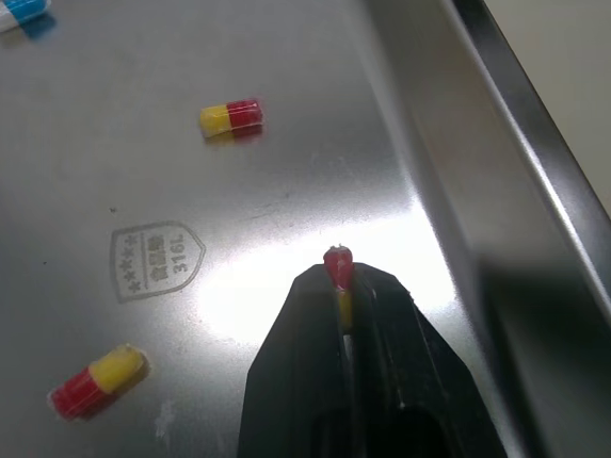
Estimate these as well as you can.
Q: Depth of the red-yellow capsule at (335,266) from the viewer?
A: Approx. 10.0 centimetres
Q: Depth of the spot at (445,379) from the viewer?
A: Approx. 6.3 centimetres
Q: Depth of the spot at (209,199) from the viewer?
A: Approx. 11.6 centimetres
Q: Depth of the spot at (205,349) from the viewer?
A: Approx. 10.0 centimetres
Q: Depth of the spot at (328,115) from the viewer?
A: Approx. 12.9 centimetres
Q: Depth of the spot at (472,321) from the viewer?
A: Approx. 10.0 centimetres
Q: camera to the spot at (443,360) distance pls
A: Approx. 6.7 centimetres
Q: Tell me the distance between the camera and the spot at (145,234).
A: Approx. 11.2 centimetres
